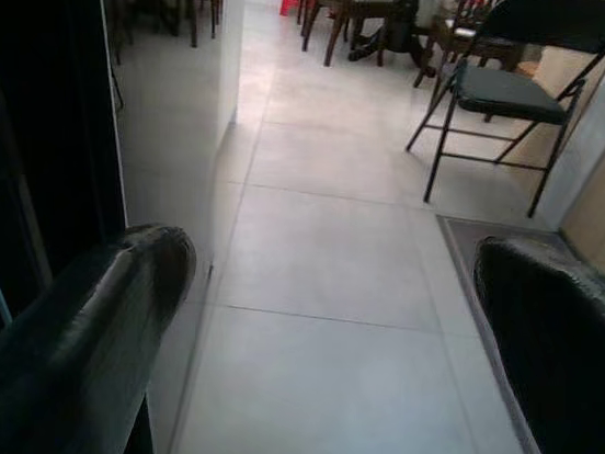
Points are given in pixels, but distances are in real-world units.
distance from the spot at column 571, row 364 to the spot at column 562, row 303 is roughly 0.4 inches
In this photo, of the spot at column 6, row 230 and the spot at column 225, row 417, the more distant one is the spot at column 225, row 417.
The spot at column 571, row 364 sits 2.8 inches from the camera.
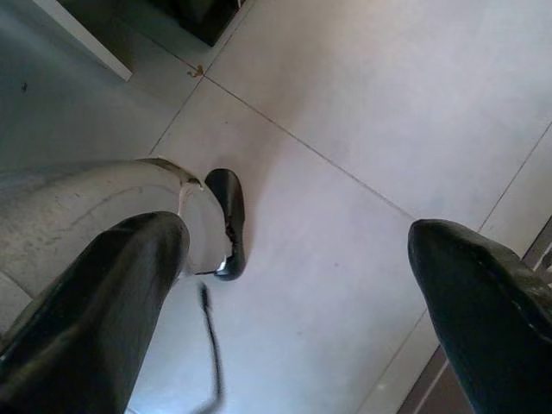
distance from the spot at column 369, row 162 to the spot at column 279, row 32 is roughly 11.1 inches
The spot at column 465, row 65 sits 24.6 inches from the camera.
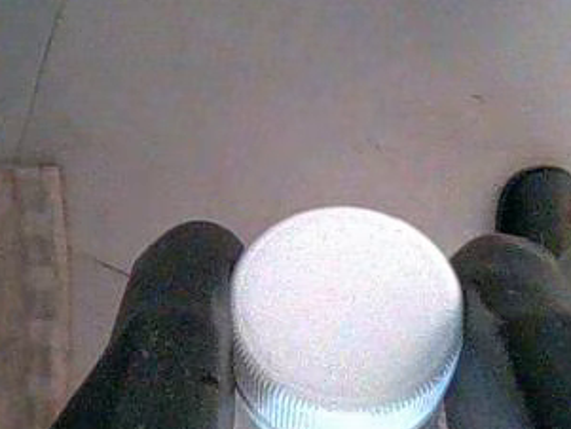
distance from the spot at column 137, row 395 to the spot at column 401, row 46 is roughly 22.8 inches
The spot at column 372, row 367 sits 3.2 inches from the camera.
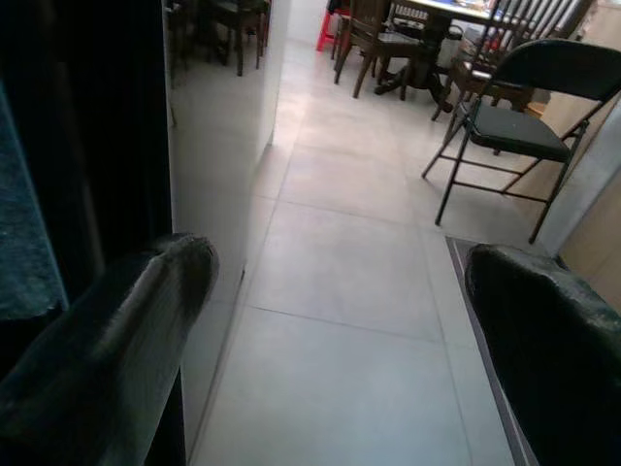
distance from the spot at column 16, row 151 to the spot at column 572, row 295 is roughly 10.1 inches
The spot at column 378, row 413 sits 35.1 inches from the camera.
